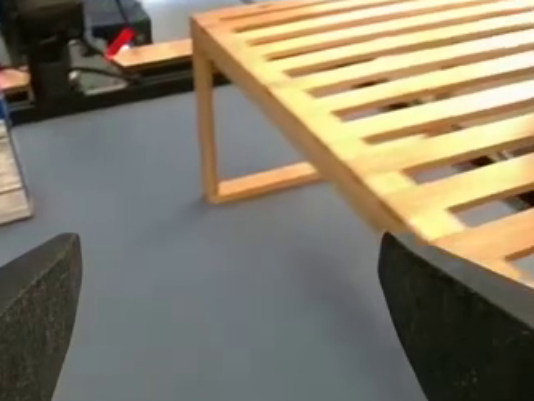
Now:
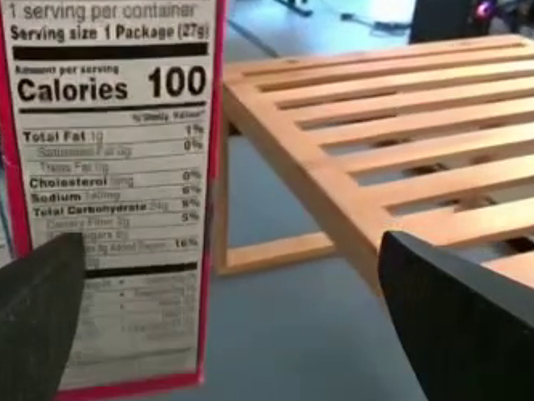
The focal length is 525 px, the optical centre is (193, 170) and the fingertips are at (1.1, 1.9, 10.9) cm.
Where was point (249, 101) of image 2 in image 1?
[228, 43]
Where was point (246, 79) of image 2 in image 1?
[222, 23]
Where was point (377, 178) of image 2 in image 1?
[355, 113]
